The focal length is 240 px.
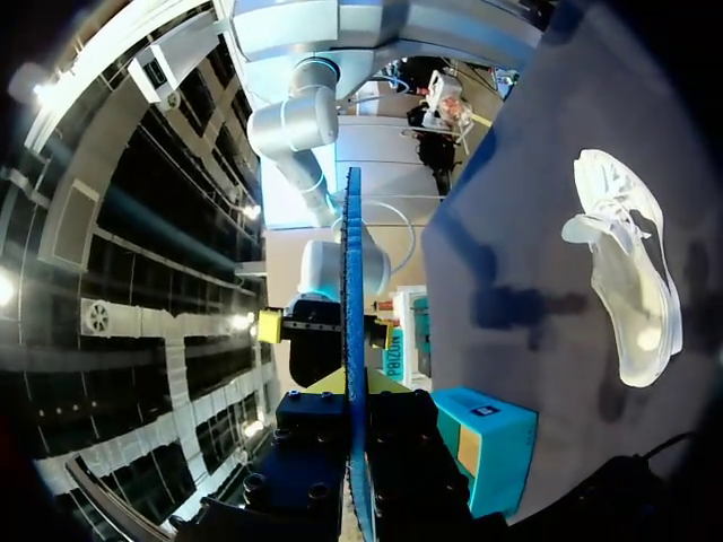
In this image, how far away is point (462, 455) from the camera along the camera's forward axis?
0.565 meters

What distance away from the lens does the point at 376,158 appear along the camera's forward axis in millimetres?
2416

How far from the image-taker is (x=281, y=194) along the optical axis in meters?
1.922

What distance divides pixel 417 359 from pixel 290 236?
5.281 feet

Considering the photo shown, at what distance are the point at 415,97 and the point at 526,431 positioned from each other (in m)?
3.240

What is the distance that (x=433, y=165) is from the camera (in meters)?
2.301

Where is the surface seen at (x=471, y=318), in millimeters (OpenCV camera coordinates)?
(327, 124, 637)

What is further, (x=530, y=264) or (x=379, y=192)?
(x=379, y=192)

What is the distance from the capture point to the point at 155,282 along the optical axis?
10.383 ft

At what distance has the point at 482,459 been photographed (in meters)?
0.285

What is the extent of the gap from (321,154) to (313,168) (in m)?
1.558

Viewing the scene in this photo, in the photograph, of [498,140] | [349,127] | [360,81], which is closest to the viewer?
[498,140]

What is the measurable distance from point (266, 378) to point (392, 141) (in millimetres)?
7640

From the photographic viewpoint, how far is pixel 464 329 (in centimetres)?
67.5

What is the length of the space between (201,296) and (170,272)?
113.4 centimetres

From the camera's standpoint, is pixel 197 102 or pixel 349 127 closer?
pixel 349 127

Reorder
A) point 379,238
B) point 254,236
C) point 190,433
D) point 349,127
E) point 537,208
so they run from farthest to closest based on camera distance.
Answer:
point 254,236
point 190,433
point 349,127
point 379,238
point 537,208

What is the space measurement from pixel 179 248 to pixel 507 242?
525.6 centimetres

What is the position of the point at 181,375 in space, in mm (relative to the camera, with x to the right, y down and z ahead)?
(-3682, 2042, 3605)

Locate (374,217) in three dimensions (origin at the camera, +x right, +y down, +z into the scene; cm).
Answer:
(14.6, -57.6, 226.7)

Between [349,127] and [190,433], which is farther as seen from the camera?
[190,433]

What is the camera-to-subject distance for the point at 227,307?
5.571 meters

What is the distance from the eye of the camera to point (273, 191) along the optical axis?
6.266ft
